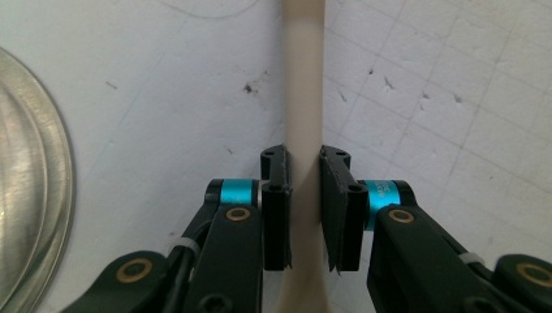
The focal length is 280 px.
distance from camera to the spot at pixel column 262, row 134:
0.11 m
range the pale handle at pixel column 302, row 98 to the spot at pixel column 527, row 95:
0.10 m
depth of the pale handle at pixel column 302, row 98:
0.09 m
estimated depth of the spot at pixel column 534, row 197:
0.11 m
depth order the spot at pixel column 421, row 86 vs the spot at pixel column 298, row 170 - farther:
the spot at pixel column 421, row 86
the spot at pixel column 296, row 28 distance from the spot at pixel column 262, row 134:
0.04 m
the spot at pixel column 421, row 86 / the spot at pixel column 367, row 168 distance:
0.04 m
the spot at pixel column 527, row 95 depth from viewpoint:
0.12 m
